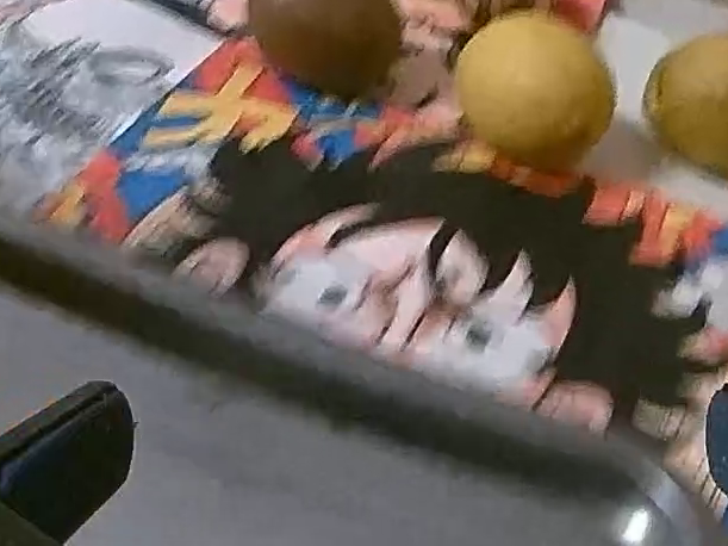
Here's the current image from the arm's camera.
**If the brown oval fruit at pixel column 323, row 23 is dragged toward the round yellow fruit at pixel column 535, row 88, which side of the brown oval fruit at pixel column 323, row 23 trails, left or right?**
left

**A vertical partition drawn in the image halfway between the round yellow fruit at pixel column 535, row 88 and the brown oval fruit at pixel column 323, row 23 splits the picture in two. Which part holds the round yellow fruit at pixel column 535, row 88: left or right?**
right

